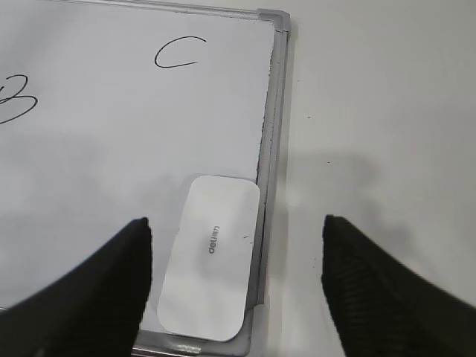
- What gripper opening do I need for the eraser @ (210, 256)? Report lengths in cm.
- 6.2 centimetres
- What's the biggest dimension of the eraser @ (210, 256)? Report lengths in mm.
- 133 millimetres
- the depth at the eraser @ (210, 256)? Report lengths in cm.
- 28.2 centimetres
